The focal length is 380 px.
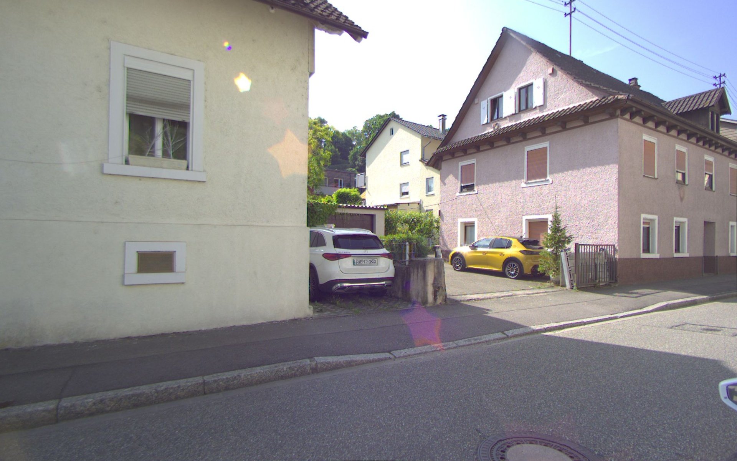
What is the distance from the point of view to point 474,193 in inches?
680

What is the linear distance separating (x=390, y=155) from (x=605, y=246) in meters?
23.9

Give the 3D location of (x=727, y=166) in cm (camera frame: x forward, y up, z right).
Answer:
(1791, 302, 1686)

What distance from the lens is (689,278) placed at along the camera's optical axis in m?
13.4

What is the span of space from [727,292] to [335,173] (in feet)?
153

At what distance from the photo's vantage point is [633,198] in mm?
12923

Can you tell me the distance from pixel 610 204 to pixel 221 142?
1199cm

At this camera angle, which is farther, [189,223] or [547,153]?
[547,153]

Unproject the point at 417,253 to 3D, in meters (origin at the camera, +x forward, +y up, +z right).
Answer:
(9.03, -0.47, 1.10)

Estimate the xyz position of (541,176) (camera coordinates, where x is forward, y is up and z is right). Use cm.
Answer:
(1446, 211, 651)

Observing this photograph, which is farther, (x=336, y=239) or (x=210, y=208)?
(x=336, y=239)

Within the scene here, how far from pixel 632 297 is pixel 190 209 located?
1053cm

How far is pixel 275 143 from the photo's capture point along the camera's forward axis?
21.7 ft

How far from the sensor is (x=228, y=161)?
20.6ft

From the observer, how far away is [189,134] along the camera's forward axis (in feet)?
19.4

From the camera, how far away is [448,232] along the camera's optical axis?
1871 centimetres

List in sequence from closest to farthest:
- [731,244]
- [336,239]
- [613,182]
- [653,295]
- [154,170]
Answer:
[154,170]
[336,239]
[653,295]
[613,182]
[731,244]

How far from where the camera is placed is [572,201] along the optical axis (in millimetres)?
13374

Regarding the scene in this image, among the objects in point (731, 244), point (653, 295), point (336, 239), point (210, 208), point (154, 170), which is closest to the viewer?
point (154, 170)

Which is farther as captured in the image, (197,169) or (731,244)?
(731,244)

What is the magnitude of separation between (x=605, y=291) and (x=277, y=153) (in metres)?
9.49

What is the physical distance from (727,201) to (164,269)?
23364mm

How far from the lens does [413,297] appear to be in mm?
8510
